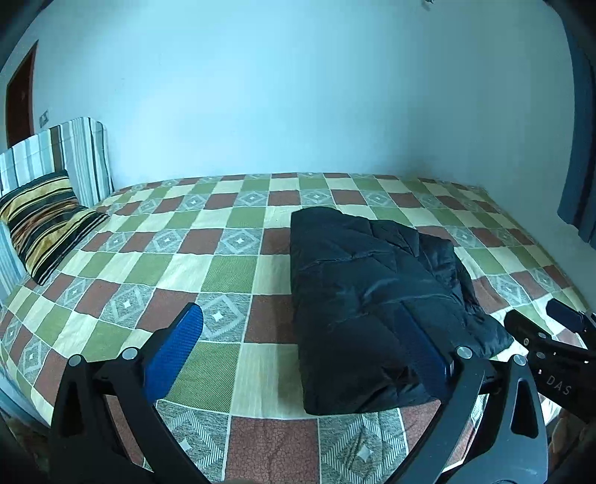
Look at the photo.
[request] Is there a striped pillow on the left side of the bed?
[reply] Yes, there is.
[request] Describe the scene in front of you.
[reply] A bed with a patchwork-patterned cover in green, brown and cream stands against a pale bluish wall, with striped cushions at its left side. A dark, puffy folded item lies on the bed, and my two gripper fingers with blue pads reach in from the bottom of the view. Part of a blue curtain hangs at the right edge.
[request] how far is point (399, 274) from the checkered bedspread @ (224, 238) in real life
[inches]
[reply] 15.6 inches
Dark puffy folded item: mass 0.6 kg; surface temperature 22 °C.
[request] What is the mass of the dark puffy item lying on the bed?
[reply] Its mass is 0.6 kg.
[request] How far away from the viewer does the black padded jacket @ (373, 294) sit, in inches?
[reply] 9.8 inches
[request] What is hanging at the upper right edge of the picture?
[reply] It looks like a dark blue curtain.
